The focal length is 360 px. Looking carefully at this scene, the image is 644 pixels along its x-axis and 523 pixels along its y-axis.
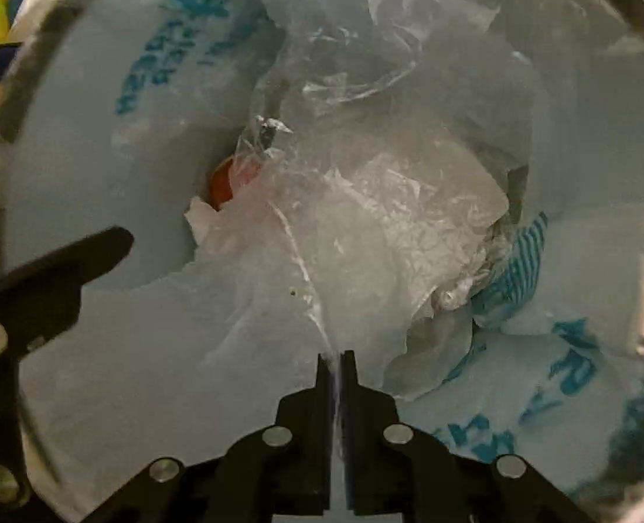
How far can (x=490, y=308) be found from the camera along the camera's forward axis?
0.544 ft

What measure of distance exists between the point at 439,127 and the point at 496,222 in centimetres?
5.7

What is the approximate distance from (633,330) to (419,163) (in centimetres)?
13.6

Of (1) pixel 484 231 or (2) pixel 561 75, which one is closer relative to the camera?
(2) pixel 561 75

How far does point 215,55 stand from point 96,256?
12.7cm

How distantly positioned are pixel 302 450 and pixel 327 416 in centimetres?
1.6

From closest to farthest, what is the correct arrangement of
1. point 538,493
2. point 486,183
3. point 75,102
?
point 538,493 < point 75,102 < point 486,183

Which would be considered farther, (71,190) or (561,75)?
(71,190)

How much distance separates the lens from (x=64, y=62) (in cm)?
9.9

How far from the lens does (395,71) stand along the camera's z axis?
152 mm

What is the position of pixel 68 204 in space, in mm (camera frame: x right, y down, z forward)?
(-112, -27, 128)

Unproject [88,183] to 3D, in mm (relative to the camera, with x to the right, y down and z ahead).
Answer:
(-107, -37, 137)

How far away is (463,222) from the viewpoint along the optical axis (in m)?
0.179

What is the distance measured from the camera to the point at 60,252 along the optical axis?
67 millimetres

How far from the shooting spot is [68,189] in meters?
0.126

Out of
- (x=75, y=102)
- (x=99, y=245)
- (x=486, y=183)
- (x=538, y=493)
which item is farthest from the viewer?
(x=486, y=183)

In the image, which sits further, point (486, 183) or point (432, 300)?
point (432, 300)

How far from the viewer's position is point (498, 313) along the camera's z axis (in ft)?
0.504

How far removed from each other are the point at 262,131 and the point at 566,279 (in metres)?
0.179

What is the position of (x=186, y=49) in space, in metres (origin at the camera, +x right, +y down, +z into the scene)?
(-0.065, -0.102, 0.140)

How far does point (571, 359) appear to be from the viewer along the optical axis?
0.095m

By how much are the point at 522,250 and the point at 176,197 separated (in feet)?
0.633

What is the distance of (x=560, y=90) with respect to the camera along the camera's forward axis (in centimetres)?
8.7
